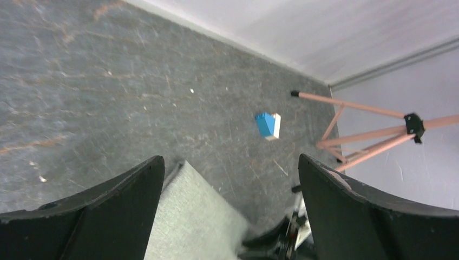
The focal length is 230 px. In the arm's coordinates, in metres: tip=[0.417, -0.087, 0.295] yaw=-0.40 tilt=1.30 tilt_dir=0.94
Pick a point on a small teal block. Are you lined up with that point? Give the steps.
Small teal block: pixel (265, 120)
Going straight down, the gripper lands at: (115, 190)
Gap right in the image ~ 0.311 m
Gap up in the image ~ 0.182 m
Image right, in the arm's axes = (cos(yaw), sin(yaw)) = (cos(-0.40), sin(-0.40)) = (0.921, -0.389)
Image up, in the arm's axes = (-sin(yaw), cos(yaw)) = (0.389, 0.921)
Move = gap right * image right + gap up * image up = 0.311 * (0.921, -0.389) + 0.182 * (0.389, 0.921) = (0.357, 0.047) m
Target = tip + move = (0.417, -0.087) + (0.357, 0.047) = (0.774, -0.040) m
Distance to move = sqrt(0.357**2 + 0.047**2) = 0.360 m
Lined up (within 0.02 m)? 0.360 >= 0.02, so no
